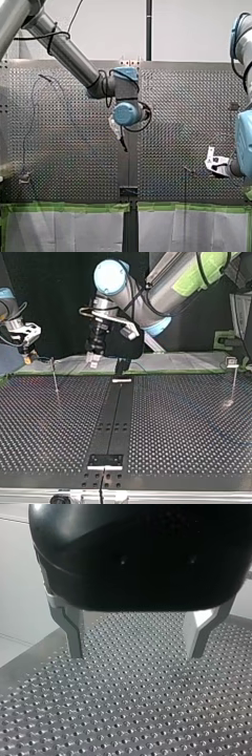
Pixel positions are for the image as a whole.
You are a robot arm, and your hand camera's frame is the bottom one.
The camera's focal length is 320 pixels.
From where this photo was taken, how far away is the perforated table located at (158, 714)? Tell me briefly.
Depth: 45.7 centimeters.
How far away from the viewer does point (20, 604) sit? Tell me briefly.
About 171.9 centimeters from the camera.
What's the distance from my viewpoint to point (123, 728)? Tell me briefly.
Close to 42.7 centimeters.
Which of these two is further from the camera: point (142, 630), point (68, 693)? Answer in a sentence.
Point (142, 630) is the farther one.
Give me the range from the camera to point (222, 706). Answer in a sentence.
I'd estimate 49.1 centimeters.
